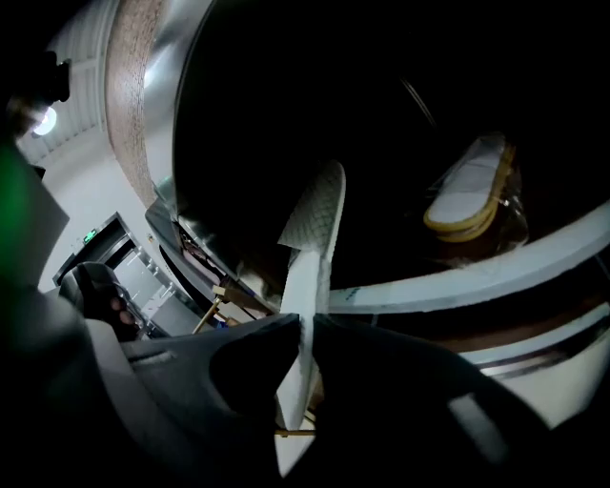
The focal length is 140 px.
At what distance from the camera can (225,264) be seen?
19.1 cm

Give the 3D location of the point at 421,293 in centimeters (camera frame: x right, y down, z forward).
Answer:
(10.4, 4.4, 10.7)

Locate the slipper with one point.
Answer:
(311, 244)

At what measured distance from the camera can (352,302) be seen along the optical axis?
6.19 inches

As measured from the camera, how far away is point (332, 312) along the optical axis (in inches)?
7.03

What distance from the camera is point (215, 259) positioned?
186 millimetres

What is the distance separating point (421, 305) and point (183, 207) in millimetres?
303

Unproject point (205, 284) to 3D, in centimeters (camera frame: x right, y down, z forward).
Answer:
(-40.2, 15.9, 49.2)

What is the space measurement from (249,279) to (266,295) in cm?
3.6

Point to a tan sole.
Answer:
(470,198)

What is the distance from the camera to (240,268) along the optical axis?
20.2cm

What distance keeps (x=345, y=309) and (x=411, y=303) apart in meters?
0.076

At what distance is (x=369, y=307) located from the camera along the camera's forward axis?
14.2cm

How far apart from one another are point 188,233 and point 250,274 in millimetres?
110

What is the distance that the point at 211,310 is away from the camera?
75.8cm

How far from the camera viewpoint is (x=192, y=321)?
7.482 ft
